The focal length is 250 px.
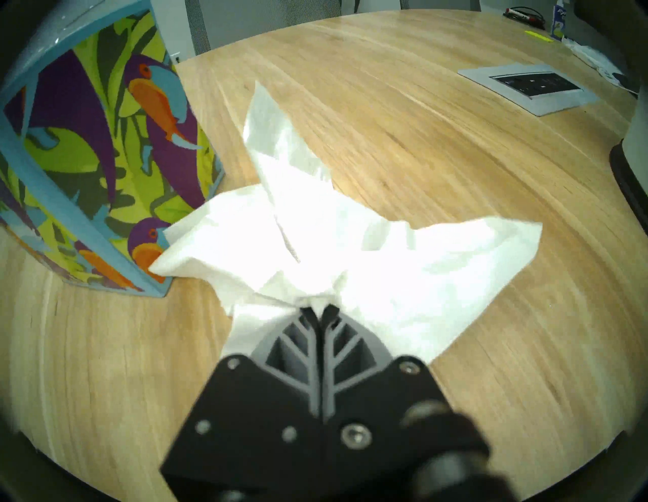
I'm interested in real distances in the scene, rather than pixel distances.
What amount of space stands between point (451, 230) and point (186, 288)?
0.506 ft

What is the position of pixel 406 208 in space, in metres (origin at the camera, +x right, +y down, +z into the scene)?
(0.052, -0.025, 0.150)

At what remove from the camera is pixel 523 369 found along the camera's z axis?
0.304 feet

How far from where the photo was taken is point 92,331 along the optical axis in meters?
0.12

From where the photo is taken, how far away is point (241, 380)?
67 mm

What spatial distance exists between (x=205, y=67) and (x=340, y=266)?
1.605ft

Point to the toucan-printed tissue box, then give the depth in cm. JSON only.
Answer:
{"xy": [94, 158], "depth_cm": 8.4}

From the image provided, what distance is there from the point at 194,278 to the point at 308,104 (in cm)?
20.6

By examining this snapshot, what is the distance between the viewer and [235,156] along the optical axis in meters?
0.20

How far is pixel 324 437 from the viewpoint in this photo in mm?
50

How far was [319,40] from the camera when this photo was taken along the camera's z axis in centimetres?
39.7

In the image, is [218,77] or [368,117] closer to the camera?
[368,117]

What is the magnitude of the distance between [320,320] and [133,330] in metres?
0.11

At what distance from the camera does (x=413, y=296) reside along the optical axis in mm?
115

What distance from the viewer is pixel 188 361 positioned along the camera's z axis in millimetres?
112

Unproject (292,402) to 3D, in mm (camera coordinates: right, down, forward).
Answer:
(-8, 39, 59)

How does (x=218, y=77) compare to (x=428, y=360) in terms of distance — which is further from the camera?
(x=218, y=77)
